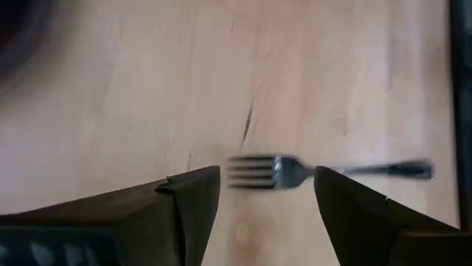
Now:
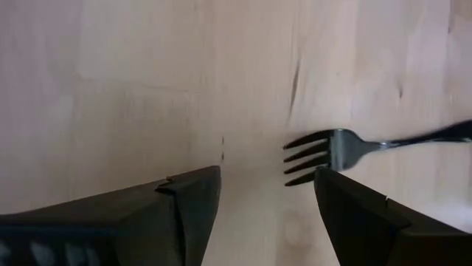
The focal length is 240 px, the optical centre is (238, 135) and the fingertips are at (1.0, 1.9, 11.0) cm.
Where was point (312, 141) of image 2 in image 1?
[260, 162]
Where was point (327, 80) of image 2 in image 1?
[275, 120]
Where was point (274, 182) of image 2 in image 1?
[228, 191]
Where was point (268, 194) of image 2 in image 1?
[224, 201]
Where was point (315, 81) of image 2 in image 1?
[265, 120]
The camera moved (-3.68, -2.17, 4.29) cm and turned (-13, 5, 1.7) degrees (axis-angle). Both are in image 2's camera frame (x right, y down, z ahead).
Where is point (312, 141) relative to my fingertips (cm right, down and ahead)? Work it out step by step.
Same point in image 1: (260, 162)
Lens distortion: small
Without the rotation = (260, 162) rotated by (13, -5, -1.7) degrees = (239, 107)
Disparity in x = 239 − 312 = -73 px
Pixels from centre = 239 − 238 = 1 px
Depth = (focal length × move right − pixels from centre × move ahead) / disparity = (240 × (-3.68) − 1 × 4.29) / (-73) = (-883.2 − 4.29) / (-73) = -887.49 / (-73) = 12.2 cm
Right of the camera = (x − centre x) × depth / focal length = (312 − 238) × 12.2 / 240 = 3.8 cm
Down from the camera = (y − centre y) × depth / focal length = (141 − 135) × 12.2 / 240 = 0.3 cm
Offset = (right, down, depth) − fingertips = (3.8, 0.3, 12.2) − (1.0, 1.9, 11.0) = (2.8, -1.6, 1.2) cm
Between the fingers? no
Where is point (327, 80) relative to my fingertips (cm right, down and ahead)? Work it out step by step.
Same point in image 1: (275, 120)
Lens distortion: small
Without the rotation = (275, 120) rotated by (13, -5, -1.7) degrees = (253, 63)
Disparity in x = 253 − 327 = -74 px
Pixels from centre = 253 − 238 = 15 px
Depth = (focal length × move right − pixels from centre × move ahead) / disparity = (240 × (-3.68) − 15 × 4.29) / (-74) = (-883.2 − 64.35) / (-74) = -947.55 / (-74) = 12.8 cm
Right of the camera = (x − centre x) × depth / focal length = (327 − 238) × 12.8 / 240 = 4.7 cm
Down from the camera = (y − centre y) × depth / focal length = (80 − 135) × 12.8 / 240 = -2.9 cm
Offset = (right, down, depth) − fingertips = (4.7, -2.9, 12.8) − (1.0, 1.9, 11.0) = (3.7, -4.8, 1.8) cm
Between the fingers? no
